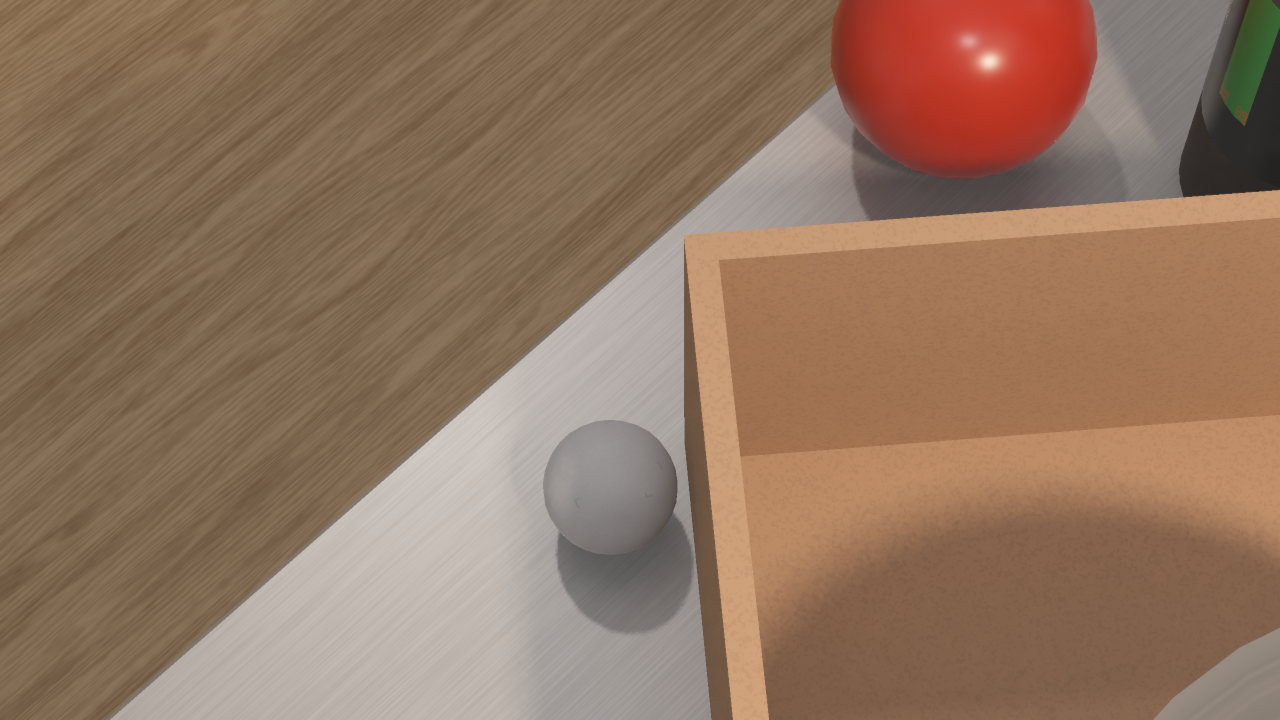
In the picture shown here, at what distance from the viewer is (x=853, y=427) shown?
73.4cm

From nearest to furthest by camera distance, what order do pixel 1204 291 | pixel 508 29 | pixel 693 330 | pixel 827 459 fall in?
pixel 693 330, pixel 1204 291, pixel 827 459, pixel 508 29

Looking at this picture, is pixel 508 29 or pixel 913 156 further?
pixel 508 29

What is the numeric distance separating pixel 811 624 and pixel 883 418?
0.214 feet

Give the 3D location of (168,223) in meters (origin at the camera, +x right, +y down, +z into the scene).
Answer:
(-0.359, -0.104, 1.863)

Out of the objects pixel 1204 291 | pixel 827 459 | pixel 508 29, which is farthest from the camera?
pixel 508 29

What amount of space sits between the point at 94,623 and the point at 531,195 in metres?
0.460

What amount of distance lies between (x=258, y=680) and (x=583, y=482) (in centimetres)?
11.3

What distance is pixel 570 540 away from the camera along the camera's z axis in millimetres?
718

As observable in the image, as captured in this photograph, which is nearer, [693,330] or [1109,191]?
[693,330]

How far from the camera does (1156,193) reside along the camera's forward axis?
792 millimetres

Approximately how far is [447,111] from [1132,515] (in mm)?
1236

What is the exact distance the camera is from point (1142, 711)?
0.704 m

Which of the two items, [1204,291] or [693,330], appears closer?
[693,330]

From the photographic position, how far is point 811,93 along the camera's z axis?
6.270 ft

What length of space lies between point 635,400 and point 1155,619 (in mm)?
170

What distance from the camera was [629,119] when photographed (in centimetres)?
190.2

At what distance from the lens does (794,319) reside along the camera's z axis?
26.53 inches

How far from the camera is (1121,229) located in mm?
645

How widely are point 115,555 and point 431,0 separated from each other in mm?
526

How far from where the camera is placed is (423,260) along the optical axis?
1844mm

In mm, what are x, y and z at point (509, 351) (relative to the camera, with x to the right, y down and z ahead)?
(-96, -6, 1805)

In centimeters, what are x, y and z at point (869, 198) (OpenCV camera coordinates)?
(7.4, -5.2, 79.3)
